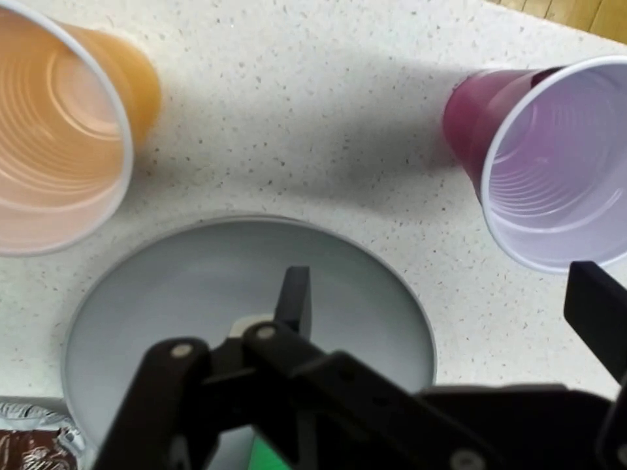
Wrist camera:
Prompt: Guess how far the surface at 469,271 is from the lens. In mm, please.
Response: roughly 338 millimeters

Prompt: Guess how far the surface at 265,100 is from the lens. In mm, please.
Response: roughly 283 millimeters

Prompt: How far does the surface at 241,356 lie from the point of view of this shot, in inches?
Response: roughly 4.6 inches

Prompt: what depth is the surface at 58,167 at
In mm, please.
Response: roughly 244 millimeters

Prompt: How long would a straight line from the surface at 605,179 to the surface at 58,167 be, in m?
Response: roughly 0.270 meters

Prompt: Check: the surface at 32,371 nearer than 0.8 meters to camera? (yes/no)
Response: yes

